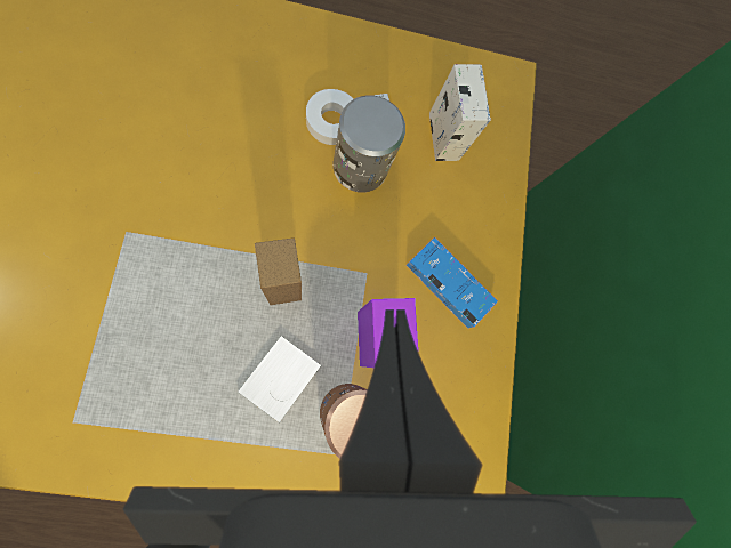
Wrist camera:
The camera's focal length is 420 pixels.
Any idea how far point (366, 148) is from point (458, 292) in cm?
21.0
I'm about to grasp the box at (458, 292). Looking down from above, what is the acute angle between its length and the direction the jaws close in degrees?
44
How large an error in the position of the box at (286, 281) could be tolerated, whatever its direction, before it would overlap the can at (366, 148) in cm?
12.3
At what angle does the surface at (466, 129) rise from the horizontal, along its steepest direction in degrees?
90
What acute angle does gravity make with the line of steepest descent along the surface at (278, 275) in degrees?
90
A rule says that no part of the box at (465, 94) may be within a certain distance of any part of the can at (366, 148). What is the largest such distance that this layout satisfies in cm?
7.0
